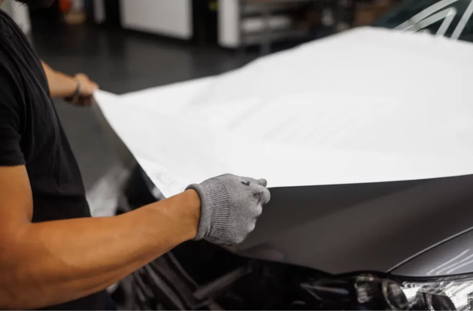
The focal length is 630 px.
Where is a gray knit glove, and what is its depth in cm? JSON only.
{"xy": [230, 208], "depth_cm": 100.4}
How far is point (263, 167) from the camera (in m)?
1.142
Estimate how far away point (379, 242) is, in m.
1.072
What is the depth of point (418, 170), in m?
1.106
